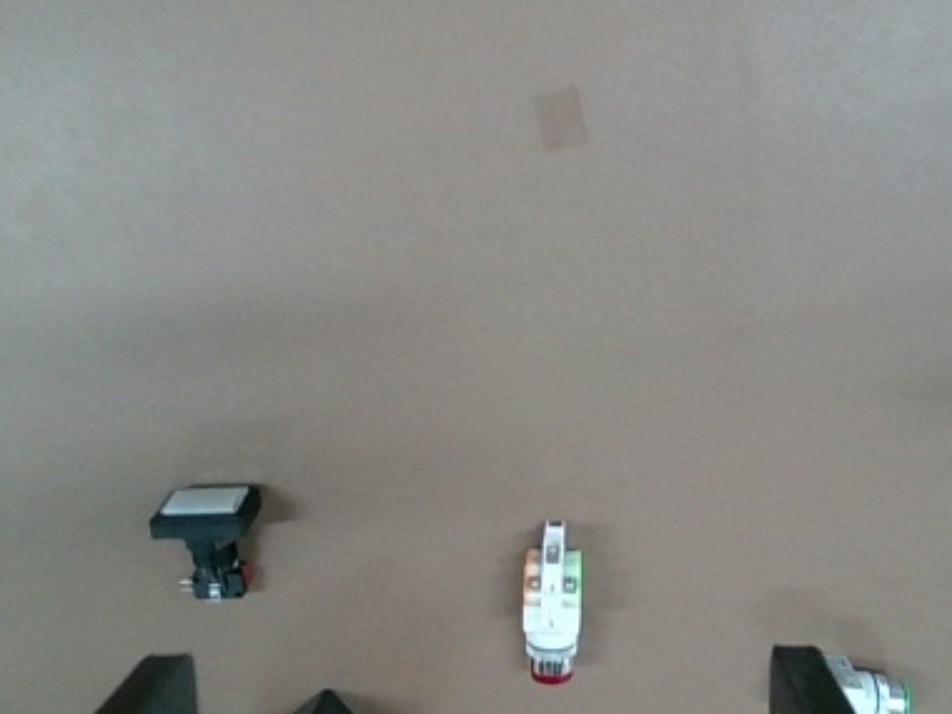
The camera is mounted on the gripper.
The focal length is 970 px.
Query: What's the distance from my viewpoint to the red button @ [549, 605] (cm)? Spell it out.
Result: Fifty centimetres.
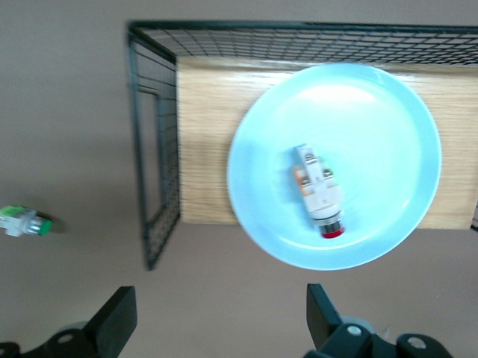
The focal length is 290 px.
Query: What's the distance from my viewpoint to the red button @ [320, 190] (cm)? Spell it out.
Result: Twenty-three centimetres.
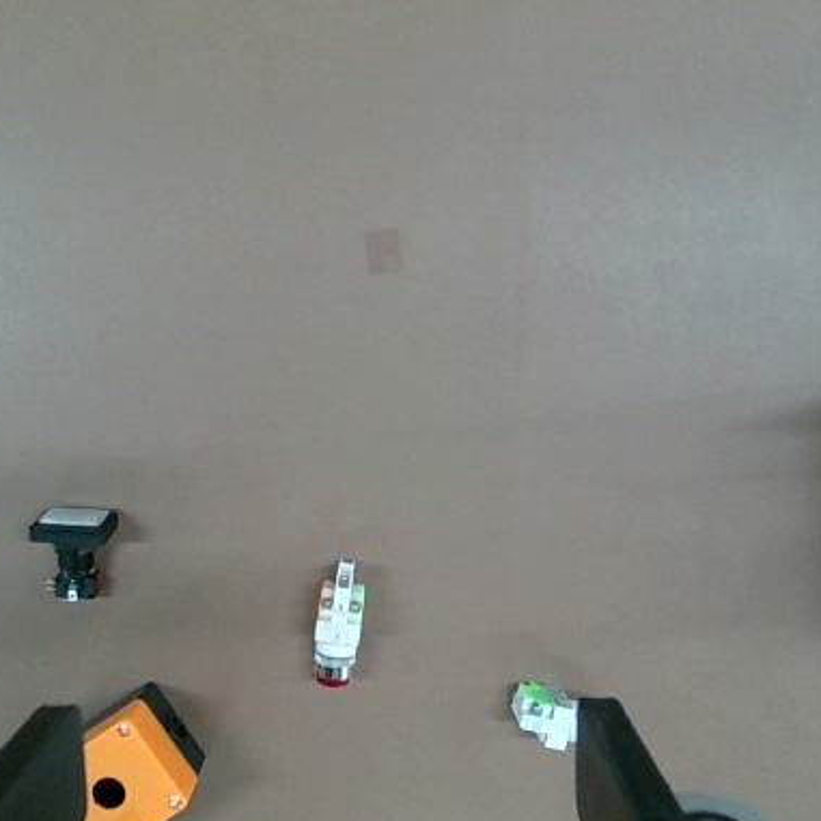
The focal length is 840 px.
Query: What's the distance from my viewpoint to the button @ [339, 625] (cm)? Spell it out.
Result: Fifty-six centimetres.
